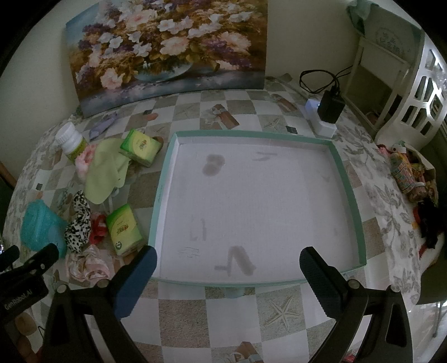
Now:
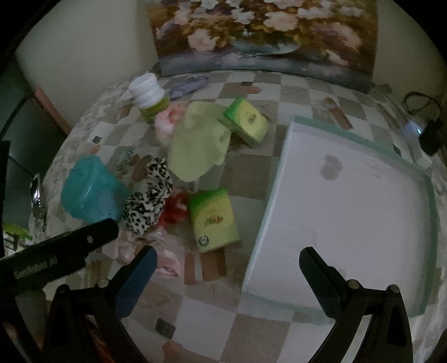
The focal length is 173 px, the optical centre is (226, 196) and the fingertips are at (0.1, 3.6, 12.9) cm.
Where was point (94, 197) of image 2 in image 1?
[44, 232]
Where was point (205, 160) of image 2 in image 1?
[108, 185]
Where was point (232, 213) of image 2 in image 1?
[134, 221]
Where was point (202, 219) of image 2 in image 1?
[115, 230]
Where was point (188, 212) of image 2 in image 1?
[106, 227]
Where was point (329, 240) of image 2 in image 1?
[219, 224]
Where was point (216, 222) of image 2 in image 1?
[124, 229]
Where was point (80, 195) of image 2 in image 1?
[34, 233]
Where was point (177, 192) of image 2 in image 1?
[98, 214]
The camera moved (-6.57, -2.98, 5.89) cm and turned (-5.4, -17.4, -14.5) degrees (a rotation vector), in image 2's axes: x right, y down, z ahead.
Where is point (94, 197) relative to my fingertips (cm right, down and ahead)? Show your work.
Match in image 1: (44, 232)
Lens distortion: too large to triangulate
Depth by eye ≈ 16.7 cm
Right of the camera ≈ -16.3 cm
Down from the camera ≈ 0.2 cm
From the fingertips = (right, down, depth) − fingertips = (-16.3, 0.2, 16.7) − (0.1, 3.6, 12.9) = (-16.4, -3.4, 3.8) cm
Between the fingers? no
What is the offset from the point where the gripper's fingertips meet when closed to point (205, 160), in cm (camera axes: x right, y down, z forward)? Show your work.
Match in image 1: (108, 185)
Lens distortion: too large to triangulate
Depth by eye ≈ 17.6 cm
Right of the camera ≈ -2.2 cm
Down from the camera ≈ -3.8 cm
From the fingertips = (right, down, depth) − fingertips = (-2.2, -3.8, 17.6) − (0.1, 3.6, 12.9) = (-2.3, -7.4, 4.7) cm
Between the fingers? no
